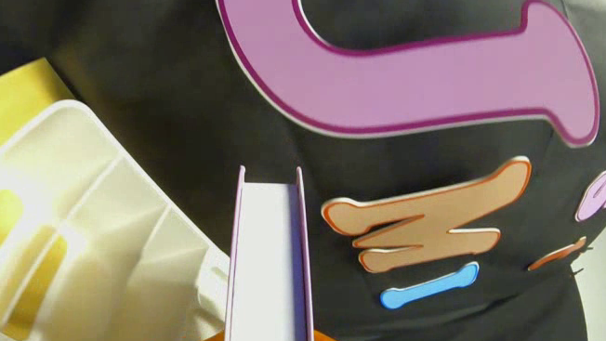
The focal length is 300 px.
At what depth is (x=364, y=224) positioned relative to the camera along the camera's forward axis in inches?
16.15

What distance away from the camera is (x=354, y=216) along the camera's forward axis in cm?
39.6

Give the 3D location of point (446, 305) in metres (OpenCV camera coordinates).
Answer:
(0.481, 0.475, 0.792)

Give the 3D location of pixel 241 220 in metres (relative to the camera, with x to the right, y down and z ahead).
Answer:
(-0.030, 0.027, 0.139)

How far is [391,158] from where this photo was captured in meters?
0.354

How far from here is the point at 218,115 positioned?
0.313 meters

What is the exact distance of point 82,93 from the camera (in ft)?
0.924

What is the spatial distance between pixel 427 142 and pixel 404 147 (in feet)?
0.095

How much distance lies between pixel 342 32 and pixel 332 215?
0.839 feet

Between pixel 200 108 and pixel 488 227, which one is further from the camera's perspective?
pixel 488 227

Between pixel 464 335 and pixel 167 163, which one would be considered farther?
pixel 464 335

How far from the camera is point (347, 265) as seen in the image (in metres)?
0.562

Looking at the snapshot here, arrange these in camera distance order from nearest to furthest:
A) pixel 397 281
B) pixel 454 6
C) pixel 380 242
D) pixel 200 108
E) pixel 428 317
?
pixel 454 6, pixel 200 108, pixel 380 242, pixel 397 281, pixel 428 317

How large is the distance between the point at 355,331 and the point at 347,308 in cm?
25.1

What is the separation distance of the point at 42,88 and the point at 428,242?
67.8 cm

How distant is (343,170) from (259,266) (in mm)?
257

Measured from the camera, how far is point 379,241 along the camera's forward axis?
1.516 feet

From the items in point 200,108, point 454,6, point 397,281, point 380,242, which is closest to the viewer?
point 454,6

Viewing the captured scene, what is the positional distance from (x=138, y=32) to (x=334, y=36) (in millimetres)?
195

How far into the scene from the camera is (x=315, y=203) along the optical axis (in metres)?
0.400

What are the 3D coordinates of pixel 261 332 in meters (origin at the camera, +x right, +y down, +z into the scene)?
(-0.015, 0.071, 0.099)

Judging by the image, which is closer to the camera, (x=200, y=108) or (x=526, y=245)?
(x=200, y=108)

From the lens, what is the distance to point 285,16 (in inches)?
9.05
